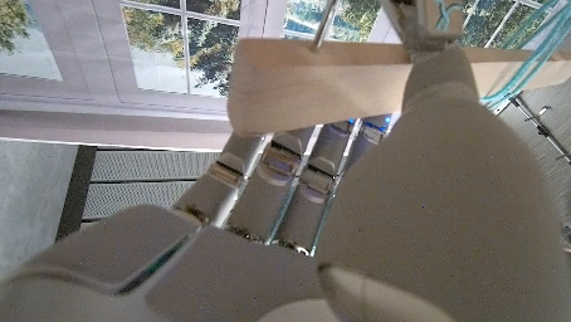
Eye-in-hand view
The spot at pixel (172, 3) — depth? 0.600 m
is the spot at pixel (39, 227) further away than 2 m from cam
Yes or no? no
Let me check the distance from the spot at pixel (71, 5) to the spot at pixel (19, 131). 0.357 m
